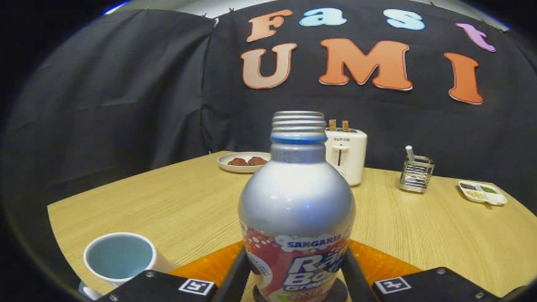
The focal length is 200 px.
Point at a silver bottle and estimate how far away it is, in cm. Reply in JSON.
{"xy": [296, 199], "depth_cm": 9.3}
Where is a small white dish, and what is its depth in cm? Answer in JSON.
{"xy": [247, 169], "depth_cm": 65.0}
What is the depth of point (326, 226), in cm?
9.3
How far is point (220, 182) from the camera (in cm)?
56.2
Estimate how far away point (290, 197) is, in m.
0.093
